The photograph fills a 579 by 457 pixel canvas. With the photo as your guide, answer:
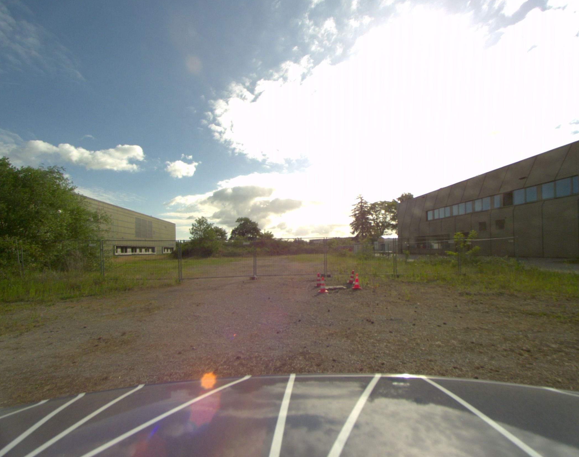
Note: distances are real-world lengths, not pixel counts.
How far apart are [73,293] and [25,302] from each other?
1.40 m

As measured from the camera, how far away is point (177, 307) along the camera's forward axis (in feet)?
24.0

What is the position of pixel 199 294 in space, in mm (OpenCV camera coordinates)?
(-3335, 2471, 9251)

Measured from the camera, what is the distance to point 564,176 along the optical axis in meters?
22.3

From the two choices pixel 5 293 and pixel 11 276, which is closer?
pixel 5 293

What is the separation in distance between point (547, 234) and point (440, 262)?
14251mm

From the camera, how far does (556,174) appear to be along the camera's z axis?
2284 centimetres

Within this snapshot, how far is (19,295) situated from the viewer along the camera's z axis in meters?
8.32

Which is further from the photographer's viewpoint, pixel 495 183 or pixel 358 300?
pixel 495 183

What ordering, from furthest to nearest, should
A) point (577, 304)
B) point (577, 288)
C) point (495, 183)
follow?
point (495, 183) → point (577, 288) → point (577, 304)

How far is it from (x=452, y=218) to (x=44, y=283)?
41593 millimetres

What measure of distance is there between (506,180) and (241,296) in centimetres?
3261

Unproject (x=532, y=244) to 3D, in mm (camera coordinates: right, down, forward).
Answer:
(23972, 1634, 24487)

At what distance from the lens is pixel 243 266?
23.1 metres

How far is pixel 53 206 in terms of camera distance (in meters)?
15.5

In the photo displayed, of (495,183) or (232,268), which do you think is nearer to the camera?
(232,268)

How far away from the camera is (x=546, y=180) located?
77.6 ft

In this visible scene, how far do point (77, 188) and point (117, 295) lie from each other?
47.1 feet

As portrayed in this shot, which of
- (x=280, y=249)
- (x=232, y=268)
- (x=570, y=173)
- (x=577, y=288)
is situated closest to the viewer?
(x=577, y=288)

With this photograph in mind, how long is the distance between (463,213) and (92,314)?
137 ft

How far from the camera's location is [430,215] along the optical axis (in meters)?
41.9

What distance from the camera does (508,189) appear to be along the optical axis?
27.3 metres

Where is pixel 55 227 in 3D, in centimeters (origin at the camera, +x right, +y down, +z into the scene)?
(-1322, 2, 1457)
